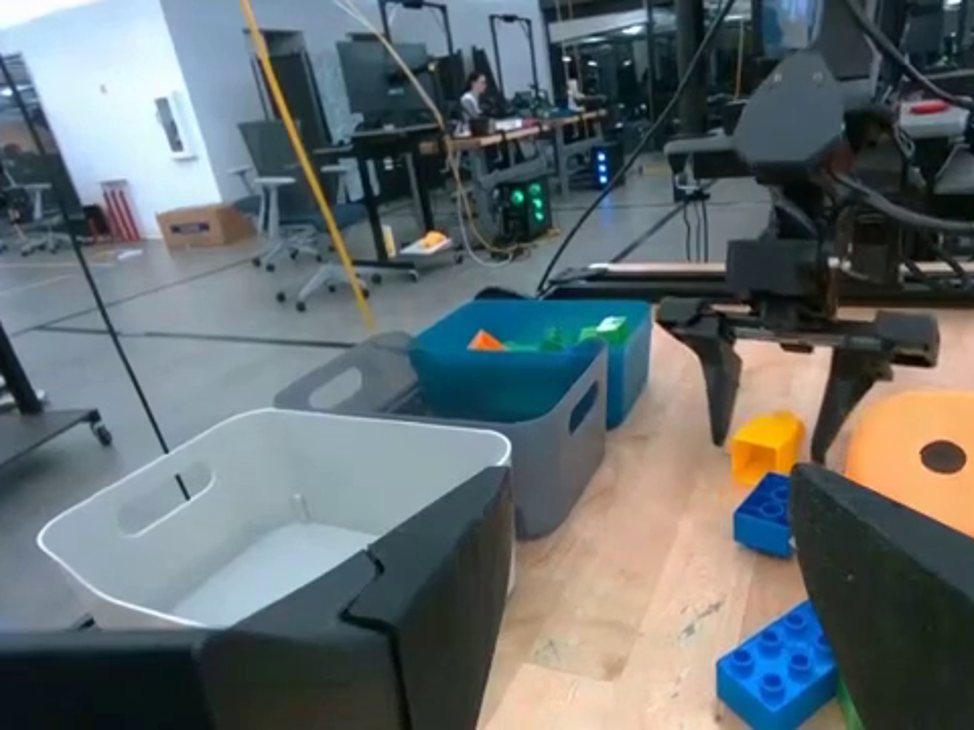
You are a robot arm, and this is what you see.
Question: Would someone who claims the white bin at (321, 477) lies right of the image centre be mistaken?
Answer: yes

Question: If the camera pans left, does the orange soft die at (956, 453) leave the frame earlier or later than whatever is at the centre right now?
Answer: earlier

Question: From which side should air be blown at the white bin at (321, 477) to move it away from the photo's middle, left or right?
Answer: right

